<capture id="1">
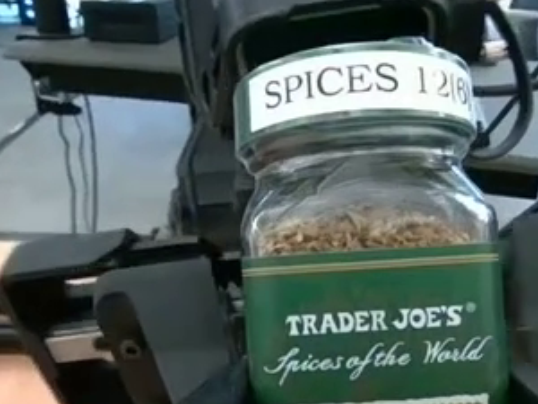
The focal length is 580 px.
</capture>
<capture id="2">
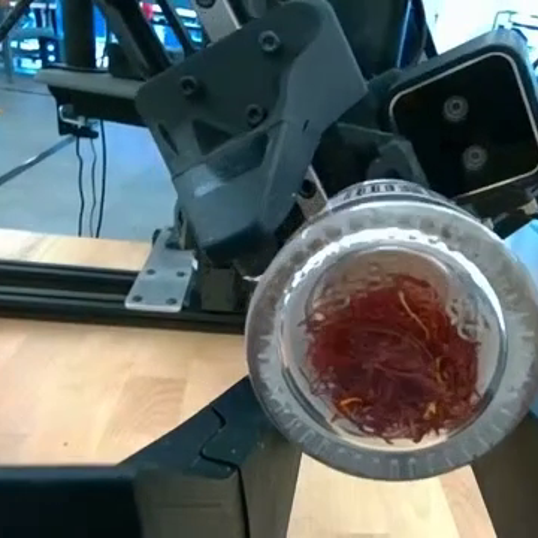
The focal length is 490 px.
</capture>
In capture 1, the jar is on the right.
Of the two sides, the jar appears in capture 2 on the right.
